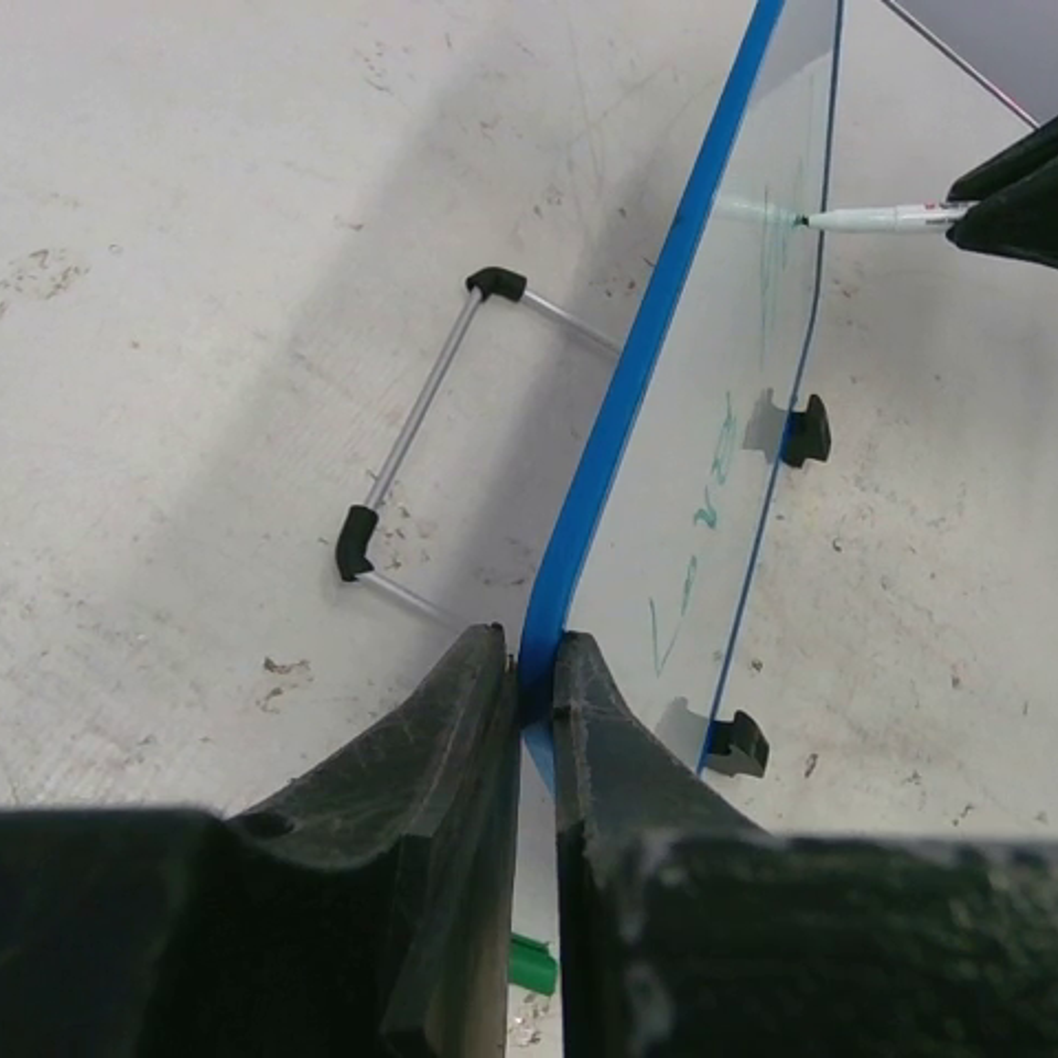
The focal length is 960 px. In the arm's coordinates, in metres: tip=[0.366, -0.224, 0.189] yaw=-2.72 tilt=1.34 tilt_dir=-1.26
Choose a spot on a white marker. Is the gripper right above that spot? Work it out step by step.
White marker: pixel (937, 214)
Where the gripper would land: (315, 810)
Error right in the picture ≈ 0.162 m
Error up in the picture ≈ 0.193 m
Picture right, in the arm's axes = (cos(yaw), sin(yaw)) = (cos(-2.72), sin(-2.72)) = (-0.912, -0.409)
Picture up, in the arm's axes = (-sin(yaw), cos(yaw)) = (0.409, -0.912)
Move = error right × picture right + error up × picture up = 0.162 × (-0.912, -0.409) + 0.193 × (0.409, -0.912) = (-0.069, -0.242) m
New position = tip + move = (0.366, -0.224) + (-0.069, -0.242) = (0.297, -0.466) m
Length of the move = √((-0.069)² + (-0.242)²) = 0.252 m
Lined up (within 0.02 m)? 0.252 ≥ 0.02, so no
